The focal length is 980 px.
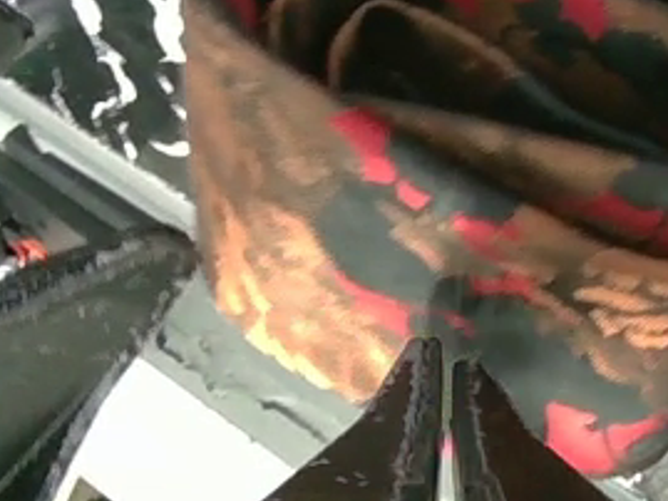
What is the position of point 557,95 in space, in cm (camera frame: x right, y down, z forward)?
(3.4, -2.4, 14.6)

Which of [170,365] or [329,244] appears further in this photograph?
[170,365]

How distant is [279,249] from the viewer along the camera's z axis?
0.502 feet

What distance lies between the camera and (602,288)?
122 millimetres

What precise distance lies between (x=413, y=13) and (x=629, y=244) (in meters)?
0.05

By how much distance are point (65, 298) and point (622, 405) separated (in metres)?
0.08

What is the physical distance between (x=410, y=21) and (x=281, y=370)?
222 millimetres

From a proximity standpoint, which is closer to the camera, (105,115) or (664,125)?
(664,125)

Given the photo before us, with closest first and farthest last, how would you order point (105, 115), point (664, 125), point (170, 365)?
1. point (664, 125)
2. point (105, 115)
3. point (170, 365)

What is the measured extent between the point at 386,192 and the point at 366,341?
34 millimetres

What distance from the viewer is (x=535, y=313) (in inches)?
5.18

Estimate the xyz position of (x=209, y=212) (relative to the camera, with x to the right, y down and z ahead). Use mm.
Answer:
(-20, -6, 165)

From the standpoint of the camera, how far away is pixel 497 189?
12.1 cm

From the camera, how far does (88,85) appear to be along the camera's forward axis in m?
0.30

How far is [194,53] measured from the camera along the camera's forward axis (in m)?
0.15

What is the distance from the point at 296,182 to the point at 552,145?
39mm

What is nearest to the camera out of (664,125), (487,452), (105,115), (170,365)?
(487,452)

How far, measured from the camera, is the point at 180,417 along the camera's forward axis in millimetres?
489

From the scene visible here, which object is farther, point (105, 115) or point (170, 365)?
point (170, 365)

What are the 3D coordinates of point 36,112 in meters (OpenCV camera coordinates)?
(-0.099, -0.047, 0.341)

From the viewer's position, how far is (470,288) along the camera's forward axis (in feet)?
0.44

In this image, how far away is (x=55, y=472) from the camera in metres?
0.16

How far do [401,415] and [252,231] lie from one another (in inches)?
2.06
